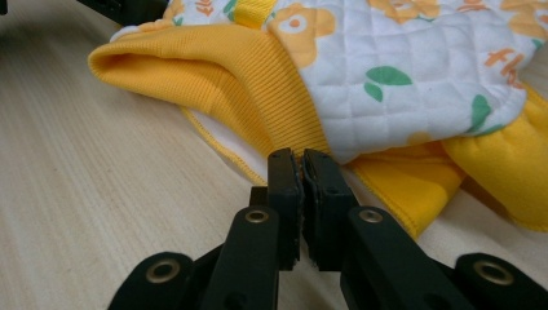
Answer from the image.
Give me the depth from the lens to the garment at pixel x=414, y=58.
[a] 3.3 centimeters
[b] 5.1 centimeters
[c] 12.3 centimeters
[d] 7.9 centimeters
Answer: [d] 7.9 centimeters
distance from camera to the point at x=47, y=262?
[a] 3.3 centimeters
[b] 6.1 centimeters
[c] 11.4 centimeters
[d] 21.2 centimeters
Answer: [c] 11.4 centimeters
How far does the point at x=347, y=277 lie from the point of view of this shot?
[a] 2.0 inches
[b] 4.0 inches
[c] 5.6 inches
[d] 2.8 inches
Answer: [d] 2.8 inches
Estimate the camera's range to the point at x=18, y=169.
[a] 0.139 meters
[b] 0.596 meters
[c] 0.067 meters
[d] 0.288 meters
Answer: [a] 0.139 meters
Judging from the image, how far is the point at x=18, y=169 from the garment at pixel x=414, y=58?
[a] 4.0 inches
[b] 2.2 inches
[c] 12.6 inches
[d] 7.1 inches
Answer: [d] 7.1 inches
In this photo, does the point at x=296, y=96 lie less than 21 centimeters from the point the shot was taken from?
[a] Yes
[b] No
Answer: [a] Yes
